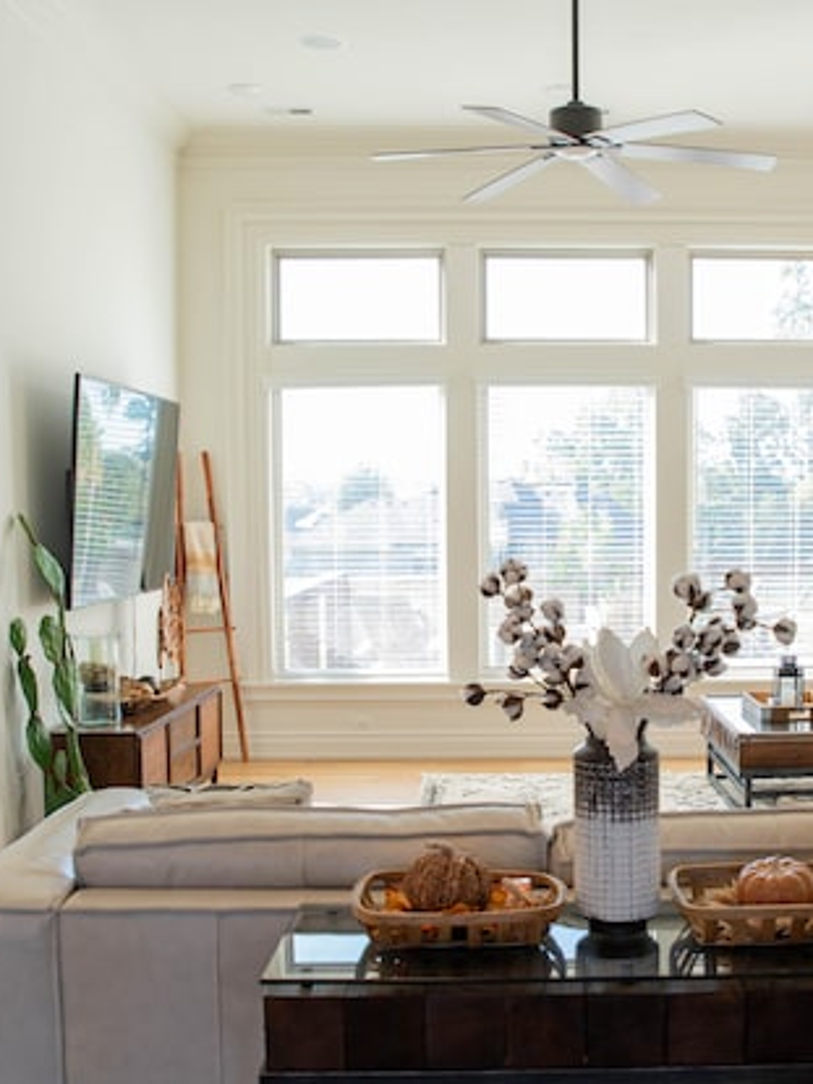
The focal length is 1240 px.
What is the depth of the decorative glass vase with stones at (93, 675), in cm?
489.8
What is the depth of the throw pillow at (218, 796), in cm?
269.9
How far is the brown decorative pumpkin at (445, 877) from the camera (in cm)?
204.1
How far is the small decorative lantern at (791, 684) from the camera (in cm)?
554.7
